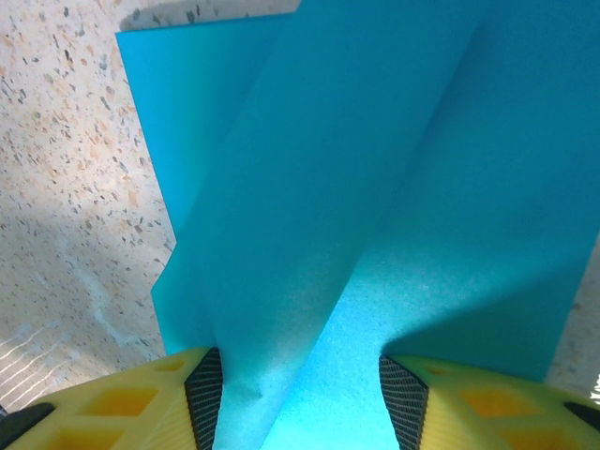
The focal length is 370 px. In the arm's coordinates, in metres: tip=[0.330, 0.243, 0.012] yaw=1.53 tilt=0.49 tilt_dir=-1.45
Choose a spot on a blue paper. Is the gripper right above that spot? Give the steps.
Blue paper: at (388, 185)
Going straight down, the gripper lands at: (306, 365)
Offset right in the picture ≈ 0.014 m
Offset up in the picture ≈ 0.051 m
Picture right, in the arm's axes = (cos(yaw), sin(yaw)) = (cos(1.53), sin(1.53)) = (0.041, 0.999)
Picture up, in the arm's axes = (-sin(yaw), cos(yaw)) = (-0.999, 0.041)
Move = offset right × picture right + offset up × picture up = 0.014 × (0.041, 0.999) + 0.051 × (-0.999, 0.041) = (-0.050, 0.016) m
Goal = tip + move = (0.330, 0.243) + (-0.050, 0.016) = (0.280, 0.259) m
Length of the move = √((-0.050)² + 0.016²) = 0.052 m
Lined up (within 0.02 m)? 0.052 ≥ 0.02, so no
